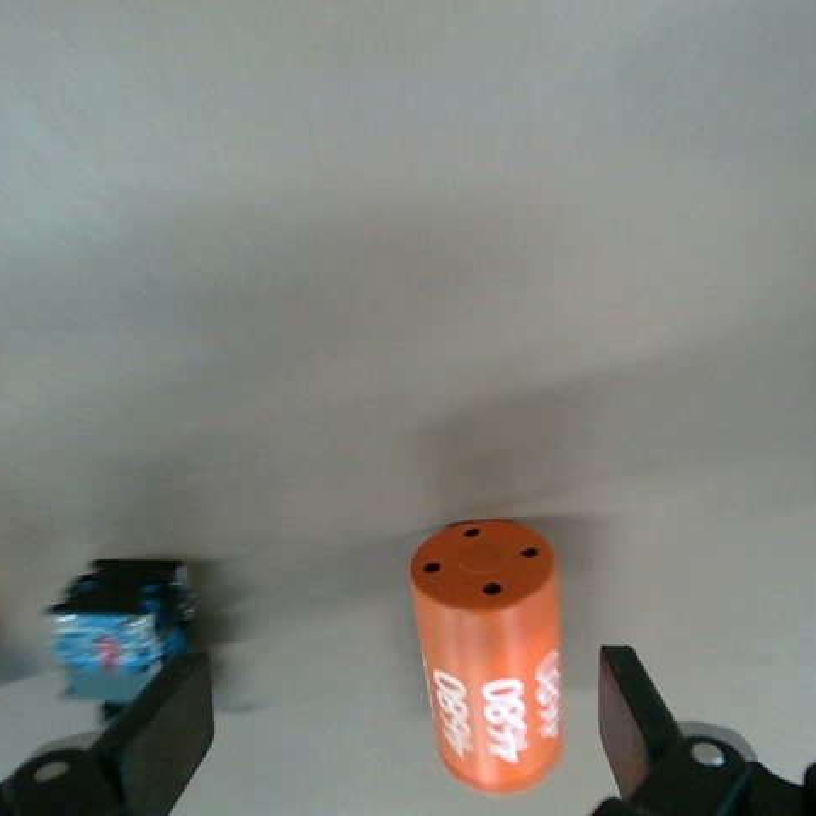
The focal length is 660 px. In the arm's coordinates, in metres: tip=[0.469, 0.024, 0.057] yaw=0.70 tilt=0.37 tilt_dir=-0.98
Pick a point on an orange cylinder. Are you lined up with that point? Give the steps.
Orange cylinder: at (485, 577)
Where the gripper would land: (425, 533)
Error right in the picture ≈ 0.019 m
Error up in the picture ≈ -0.004 m
Picture right, in the arm's axes = (cos(yaw), sin(yaw)) = (cos(0.70), sin(0.70)) = (0.765, 0.644)
Picture up, in the arm's axes = (-sin(yaw), cos(yaw)) = (-0.644, 0.765)
Move = error right × picture right + error up × picture up = 0.019 × (0.765, 0.644) + (-0.004) × (-0.644, 0.765) = (0.017, 0.009) m
Target = tip + move = (0.469, 0.024) + (0.017, 0.009) = (0.486, 0.033) m
Distance to move = √(0.017² + 0.009²) = 0.019 m
Lined up (within 0.02 m)? 0.019 < 0.02, so yes
